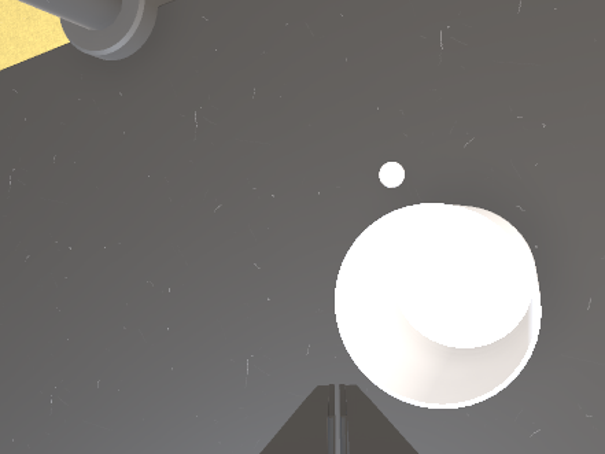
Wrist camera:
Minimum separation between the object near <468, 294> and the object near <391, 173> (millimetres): 30
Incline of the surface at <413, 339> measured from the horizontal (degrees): 90
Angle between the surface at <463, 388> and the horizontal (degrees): 90
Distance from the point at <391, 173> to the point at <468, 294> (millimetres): 104
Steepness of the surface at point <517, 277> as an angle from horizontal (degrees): 0
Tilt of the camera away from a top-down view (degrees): 22
